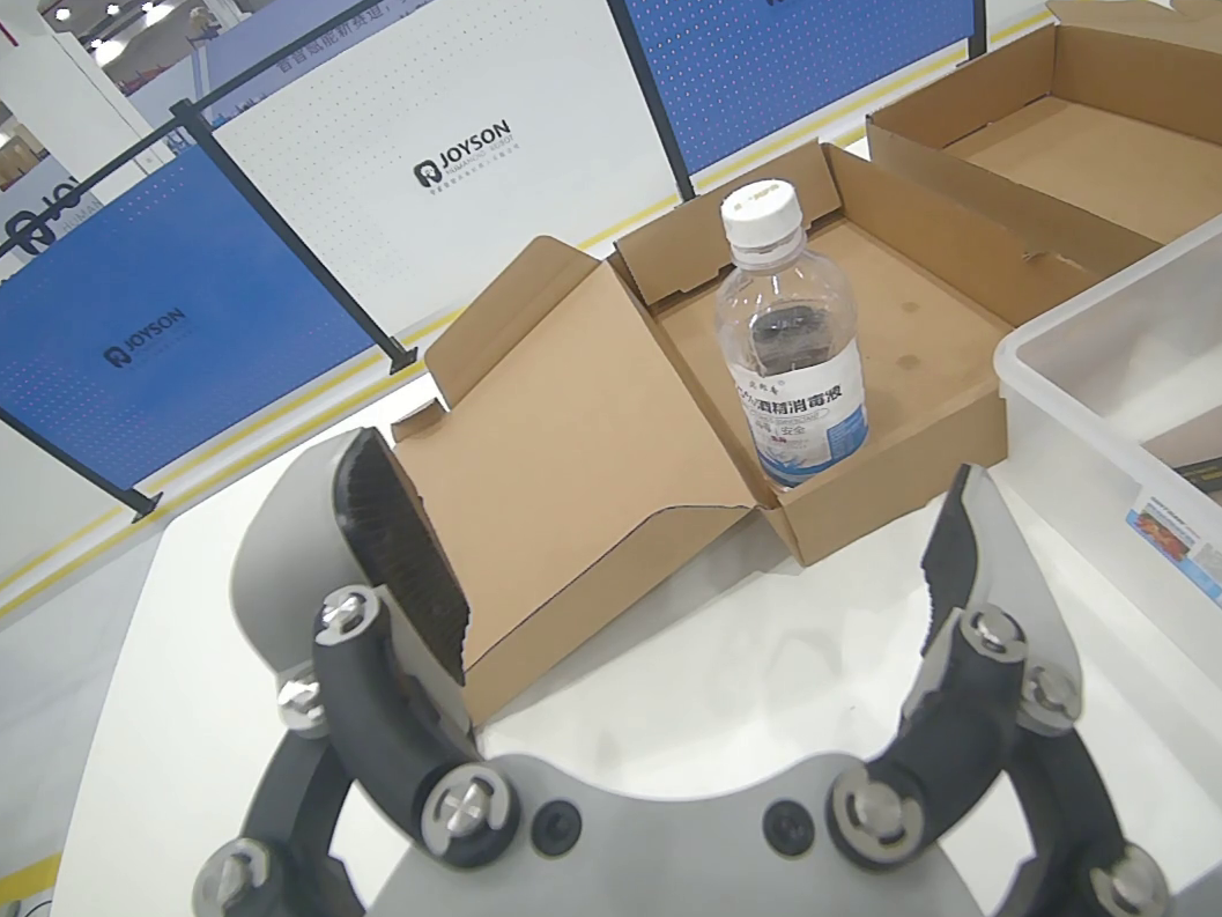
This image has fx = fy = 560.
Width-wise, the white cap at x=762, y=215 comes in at 3.0 cm.
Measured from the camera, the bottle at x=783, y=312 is 23.5 cm away.
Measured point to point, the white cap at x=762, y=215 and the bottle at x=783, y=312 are 4.2 cm apart.
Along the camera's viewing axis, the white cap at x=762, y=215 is 21.0 cm out.
